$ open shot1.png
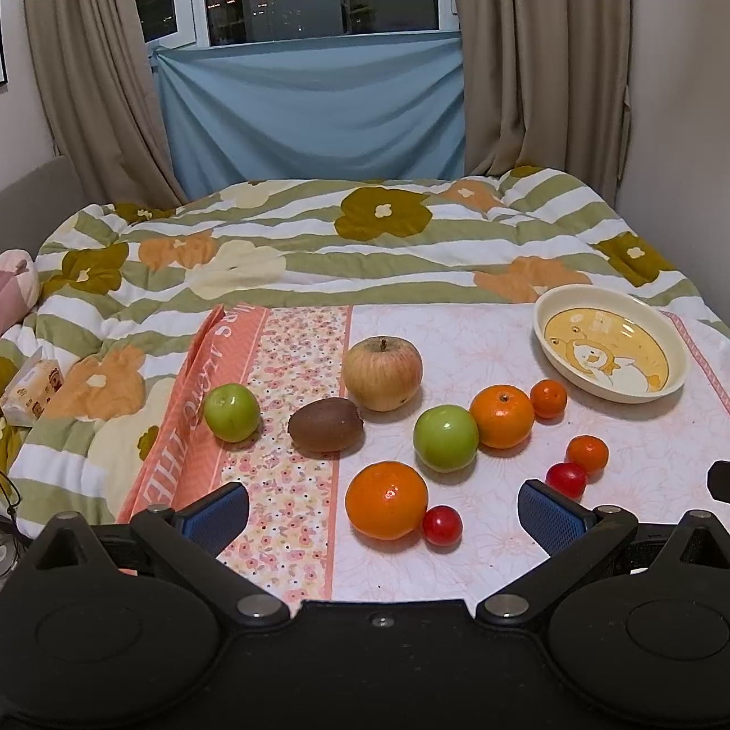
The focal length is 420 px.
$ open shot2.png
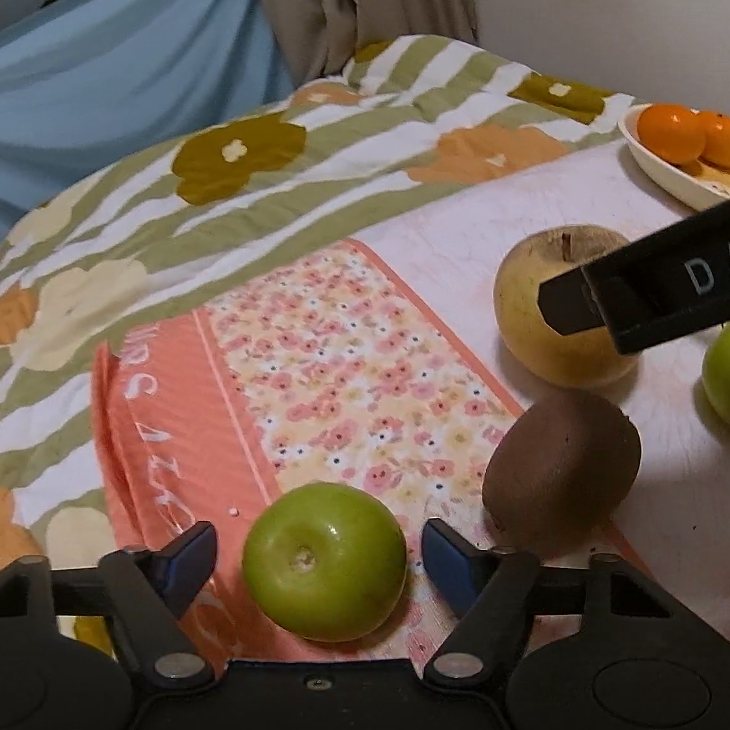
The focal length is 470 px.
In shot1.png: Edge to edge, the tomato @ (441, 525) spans 30 millimeters.
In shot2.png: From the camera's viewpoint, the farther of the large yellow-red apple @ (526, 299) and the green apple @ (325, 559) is the large yellow-red apple.
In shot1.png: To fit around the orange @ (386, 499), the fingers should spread 59 millimeters.
